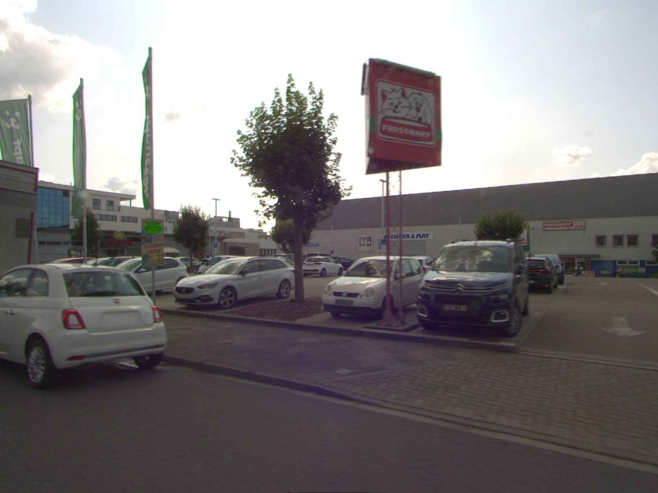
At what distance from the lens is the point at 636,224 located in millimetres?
50813

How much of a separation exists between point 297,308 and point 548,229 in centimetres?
5492

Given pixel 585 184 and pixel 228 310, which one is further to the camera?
pixel 585 184

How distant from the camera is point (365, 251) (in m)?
71.4

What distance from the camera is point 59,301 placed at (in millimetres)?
5047

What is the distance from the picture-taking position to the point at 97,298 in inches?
209

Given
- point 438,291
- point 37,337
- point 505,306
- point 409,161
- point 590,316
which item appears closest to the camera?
point 37,337

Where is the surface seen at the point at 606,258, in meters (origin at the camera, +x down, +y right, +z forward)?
(1.52, 36.24, 52.38)

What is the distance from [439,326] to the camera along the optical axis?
8.31 m

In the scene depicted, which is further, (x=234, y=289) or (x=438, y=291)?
(x=234, y=289)

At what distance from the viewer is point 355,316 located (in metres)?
10.1

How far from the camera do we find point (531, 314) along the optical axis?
10166mm

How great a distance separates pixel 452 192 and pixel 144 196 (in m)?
57.5

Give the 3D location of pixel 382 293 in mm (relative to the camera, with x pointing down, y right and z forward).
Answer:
(1048, 1222, 9223)

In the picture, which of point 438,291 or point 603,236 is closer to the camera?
point 438,291

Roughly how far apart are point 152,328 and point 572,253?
198ft

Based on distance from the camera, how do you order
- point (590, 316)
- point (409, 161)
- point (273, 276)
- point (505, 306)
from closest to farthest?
point (505, 306) → point (409, 161) → point (590, 316) → point (273, 276)

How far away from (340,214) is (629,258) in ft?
143

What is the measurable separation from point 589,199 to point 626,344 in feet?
183

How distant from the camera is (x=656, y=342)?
6.85 meters

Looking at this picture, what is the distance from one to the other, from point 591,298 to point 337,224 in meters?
60.3

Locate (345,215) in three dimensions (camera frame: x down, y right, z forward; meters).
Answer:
(-5.43, 2.95, 73.64)

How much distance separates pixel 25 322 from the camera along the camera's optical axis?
16.9 feet
